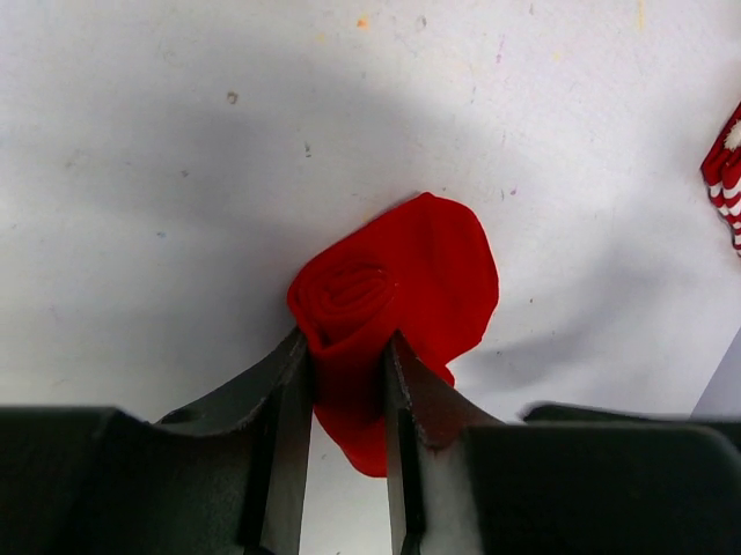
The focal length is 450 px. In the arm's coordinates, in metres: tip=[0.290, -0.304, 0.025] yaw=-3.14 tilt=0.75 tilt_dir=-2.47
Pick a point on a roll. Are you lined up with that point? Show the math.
Roll: pixel (394, 272)
Spot straight below the gripper: (350, 334)
Gap right in the picture ≈ 0.018 m
Gap up in the picture ≈ 0.017 m
Picture right, in the arm's axes = (cos(yaw), sin(yaw)) = (cos(-3.14), sin(-3.14)) = (-1.000, -0.002)
Picture up, in the arm's axes = (-sin(yaw), cos(yaw)) = (0.002, -1.000)
Move = gap right × picture right + gap up × picture up = 0.018 × (-1.000, -0.002) + 0.017 × (0.002, -1.000) = (-0.018, -0.017) m
Goal = tip + move = (0.290, -0.304) + (-0.018, -0.017) = (0.272, -0.321) m
Length of the move = √((-0.018)² + (-0.017)²) = 0.025 m
Lined up (within 0.02 m)? 0.025 ≥ 0.02, so no
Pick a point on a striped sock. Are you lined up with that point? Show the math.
Striped sock: pixel (727, 174)
Spot straight below the gripper: (350, 334)
Gap right in the picture ≈ 0.279 m
Gap up in the picture ≈ 0.021 m
Picture right, in the arm's axes = (cos(yaw), sin(yaw)) = (cos(-3.14), sin(-3.14)) = (-1.000, -0.002)
Picture up, in the arm's axes = (-sin(yaw), cos(yaw)) = (0.002, -1.000)
Move = gap right × picture right + gap up × picture up = 0.279 × (-1.000, -0.002) + 0.021 × (0.002, -1.000) = (-0.279, -0.022) m
Goal = tip + move = (0.290, -0.304) + (-0.279, -0.022) = (0.011, -0.326) m
Length of the move = √((-0.279)² + (-0.022)²) = 0.280 m
Lined up (within 0.02 m)? 0.280 ≥ 0.02, so no
